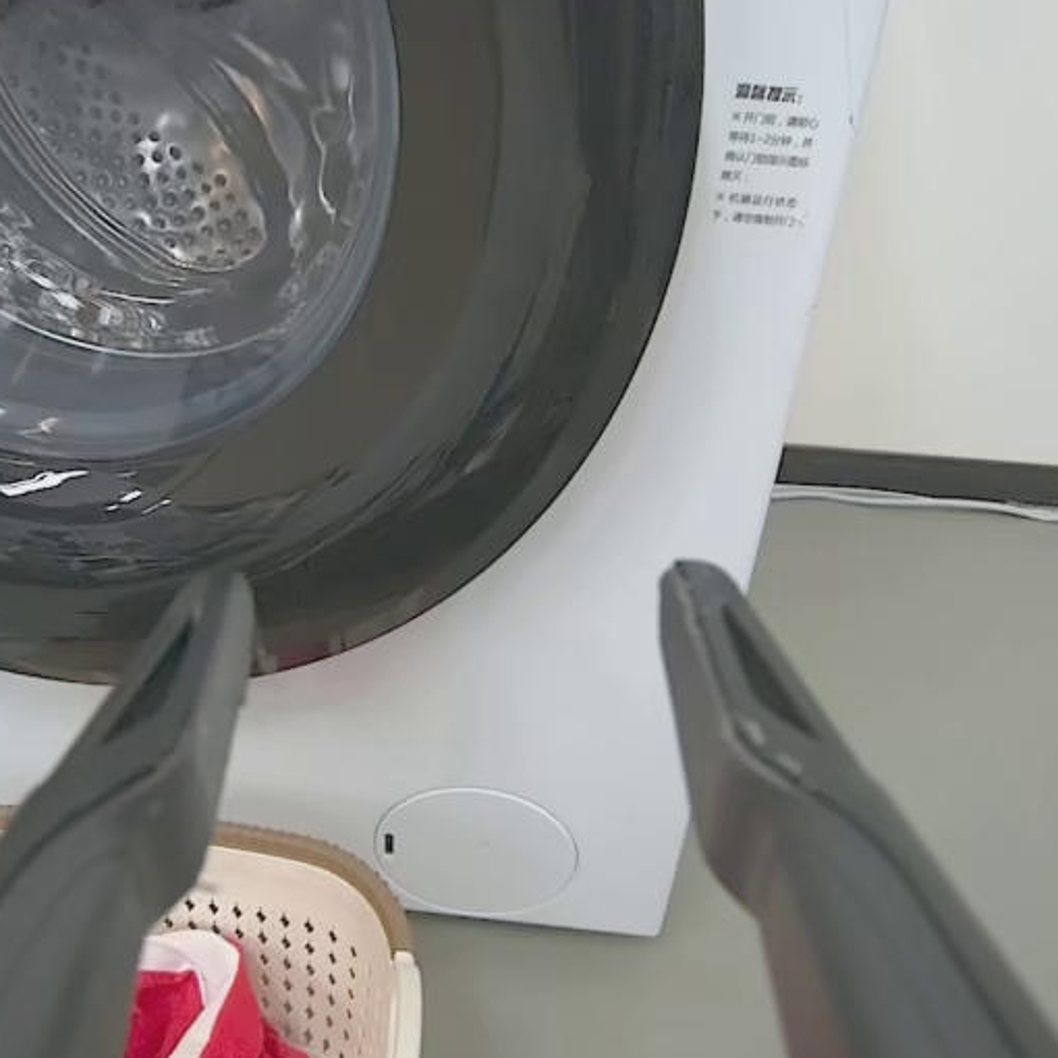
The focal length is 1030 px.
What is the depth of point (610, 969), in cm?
61.0
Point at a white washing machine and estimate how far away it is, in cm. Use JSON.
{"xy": [94, 104], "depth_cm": 42.0}
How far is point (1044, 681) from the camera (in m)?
0.838
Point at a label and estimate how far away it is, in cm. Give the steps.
Pixel: (758, 198)
Edges: (754, 229), (780, 84)
Size in the image = sqrt((780 - 754)**2 + (229 - 84)**2) = 147 px
Real size ~ 5.0 cm
Distance = focal length * real size / size in the image = 1030 * 5.0 / 147 = 35.0 cm
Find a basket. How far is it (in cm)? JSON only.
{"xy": [287, 897], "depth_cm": 51.0}
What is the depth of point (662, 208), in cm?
34.3
